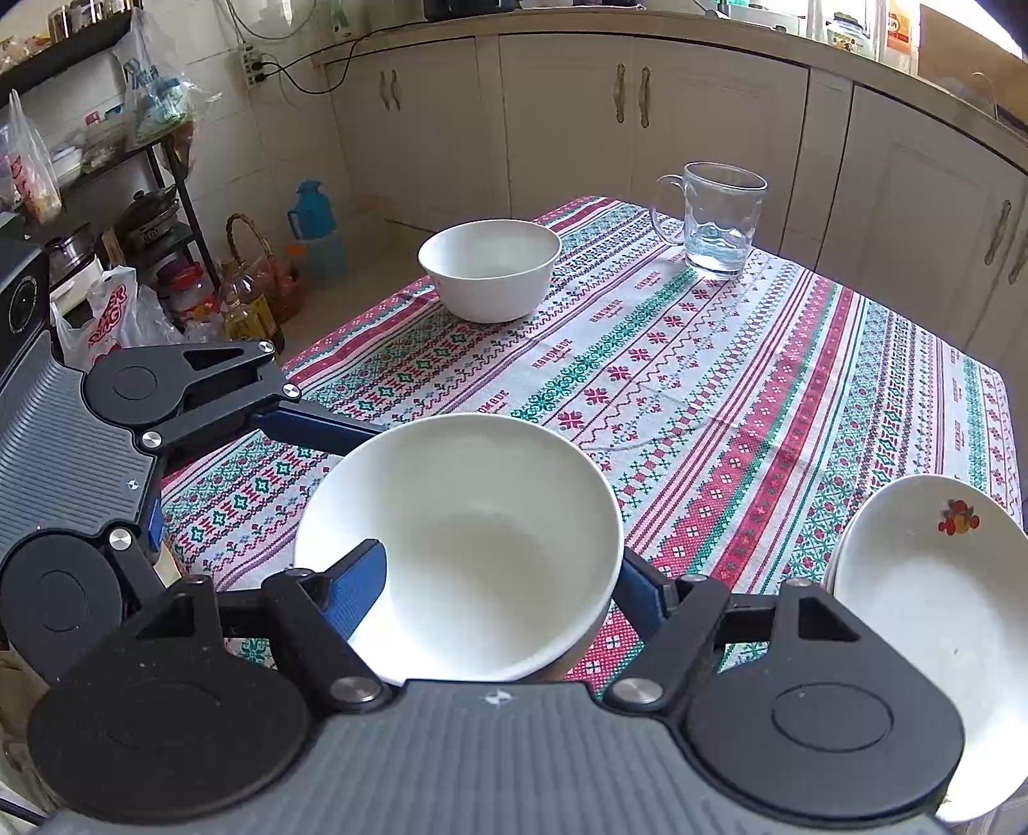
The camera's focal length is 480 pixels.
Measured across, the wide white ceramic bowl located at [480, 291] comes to 8.7 centimeters.
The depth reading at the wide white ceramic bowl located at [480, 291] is 32.4 centimeters.
